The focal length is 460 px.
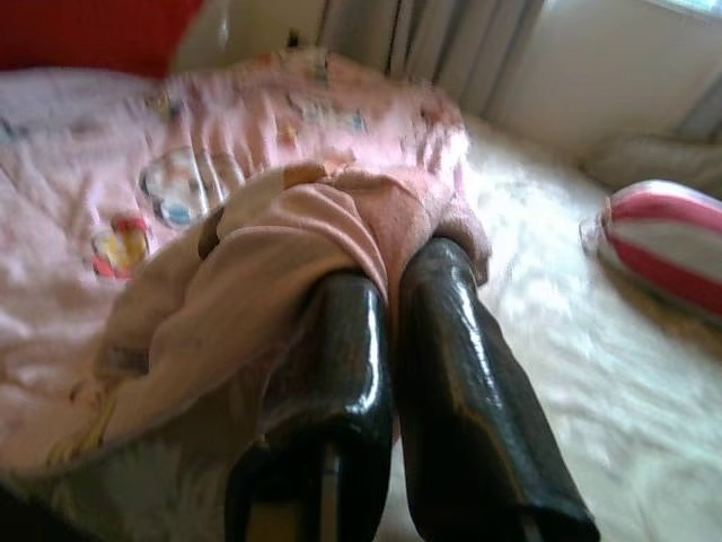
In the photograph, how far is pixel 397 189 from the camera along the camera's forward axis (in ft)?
0.31

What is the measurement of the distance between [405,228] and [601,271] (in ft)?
3.33

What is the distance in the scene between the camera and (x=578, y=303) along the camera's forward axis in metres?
0.83

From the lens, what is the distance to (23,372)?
15.81 inches

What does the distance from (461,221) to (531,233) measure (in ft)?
3.19

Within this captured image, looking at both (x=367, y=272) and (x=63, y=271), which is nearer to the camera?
(x=367, y=272)

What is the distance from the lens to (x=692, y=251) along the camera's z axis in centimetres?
85.6

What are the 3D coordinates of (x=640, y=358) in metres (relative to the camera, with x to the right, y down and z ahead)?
(0.478, 0.149, 0.752)

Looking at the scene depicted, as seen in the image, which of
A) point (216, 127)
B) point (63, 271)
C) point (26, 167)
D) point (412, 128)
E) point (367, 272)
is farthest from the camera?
point (412, 128)

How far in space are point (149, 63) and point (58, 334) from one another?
2.206 ft

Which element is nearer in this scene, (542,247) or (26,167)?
(26,167)

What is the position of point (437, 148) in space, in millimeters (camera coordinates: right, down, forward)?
(201, -297, 1109)

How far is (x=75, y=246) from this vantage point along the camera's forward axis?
516 mm

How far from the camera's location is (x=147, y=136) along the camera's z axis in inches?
29.64

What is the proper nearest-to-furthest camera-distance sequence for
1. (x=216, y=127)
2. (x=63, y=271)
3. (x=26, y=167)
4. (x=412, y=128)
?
1. (x=63, y=271)
2. (x=26, y=167)
3. (x=216, y=127)
4. (x=412, y=128)

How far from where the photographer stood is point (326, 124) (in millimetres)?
1051

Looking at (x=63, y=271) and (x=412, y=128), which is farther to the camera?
(x=412, y=128)

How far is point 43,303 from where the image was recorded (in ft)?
1.49

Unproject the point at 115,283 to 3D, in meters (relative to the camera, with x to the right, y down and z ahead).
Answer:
(-0.256, 0.015, 0.485)

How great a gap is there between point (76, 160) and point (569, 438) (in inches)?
29.41

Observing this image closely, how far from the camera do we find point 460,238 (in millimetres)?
99

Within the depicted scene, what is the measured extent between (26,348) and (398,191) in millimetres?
456

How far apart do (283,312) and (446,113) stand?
1.33 meters
